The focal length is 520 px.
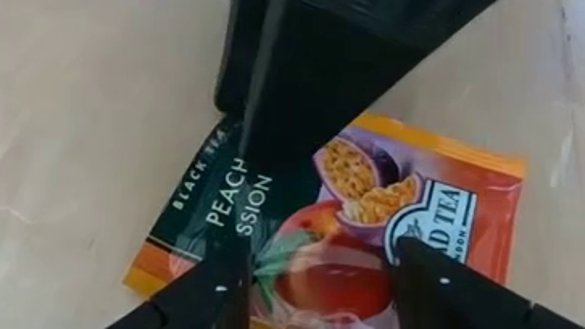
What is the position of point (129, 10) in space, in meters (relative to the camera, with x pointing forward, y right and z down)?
(0.150, -0.047, -0.045)

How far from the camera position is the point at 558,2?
17.6 cm

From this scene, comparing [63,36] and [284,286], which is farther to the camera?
[63,36]

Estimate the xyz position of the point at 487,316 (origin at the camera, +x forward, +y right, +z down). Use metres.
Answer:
(0.073, 0.027, 0.021)

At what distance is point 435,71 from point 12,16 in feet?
0.393

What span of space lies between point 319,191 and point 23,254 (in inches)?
2.49

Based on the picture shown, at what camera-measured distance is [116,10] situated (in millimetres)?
150

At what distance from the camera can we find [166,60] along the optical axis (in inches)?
5.52

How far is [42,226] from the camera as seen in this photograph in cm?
10.9

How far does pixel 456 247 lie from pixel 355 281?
0.077 ft

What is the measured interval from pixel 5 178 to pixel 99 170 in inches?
0.80

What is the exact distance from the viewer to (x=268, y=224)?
0.110 m

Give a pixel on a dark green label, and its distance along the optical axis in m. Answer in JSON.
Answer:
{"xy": [195, 207], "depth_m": 0.111}

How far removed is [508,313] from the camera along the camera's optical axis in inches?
2.88

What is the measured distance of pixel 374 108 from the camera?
13.9cm

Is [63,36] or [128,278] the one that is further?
[63,36]

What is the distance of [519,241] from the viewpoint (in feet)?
0.394

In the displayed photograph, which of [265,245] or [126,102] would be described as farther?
[126,102]
